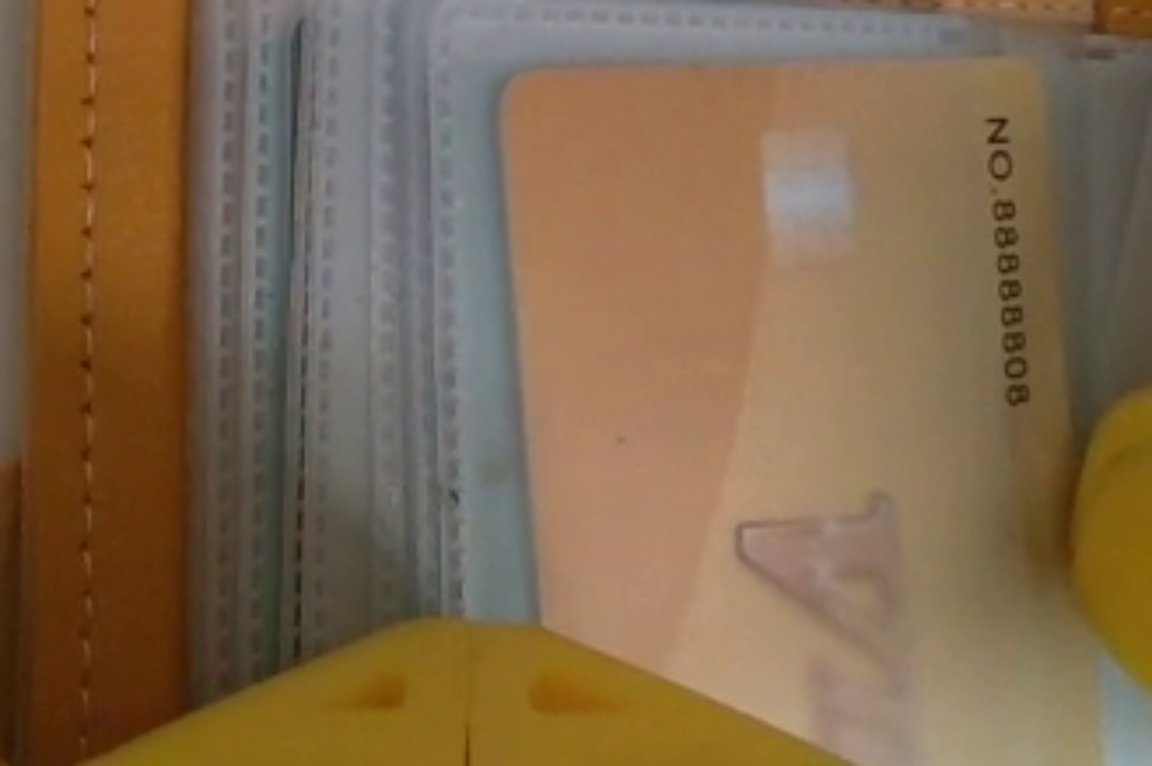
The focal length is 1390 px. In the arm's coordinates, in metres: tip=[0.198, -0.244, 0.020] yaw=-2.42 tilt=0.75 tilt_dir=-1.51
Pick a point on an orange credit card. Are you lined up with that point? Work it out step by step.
Orange credit card: at (737, 358)
Going straight down, the gripper lands at: (384, 652)
Error right in the picture ≈ 0.022 m
Error up in the picture ≈ 0.022 m
Picture right, in the arm's axes = (cos(yaw), sin(yaw)) = (cos(-2.42), sin(-2.42)) = (-0.751, -0.661)
Picture up, in the arm's axes = (-sin(yaw), cos(yaw)) = (0.661, -0.751)
Move = error right × picture right + error up × picture up = 0.022 × (-0.751, -0.661) + 0.022 × (0.661, -0.751) = (-0.002, -0.031) m
Goal = tip + move = (0.198, -0.244) + (-0.002, -0.031) = (0.196, -0.275) m
Distance to move = √((-0.002)² + (-0.031)²) = 0.031 m
Lined up (within 0.02 m)? 0.031 ≥ 0.02, so no
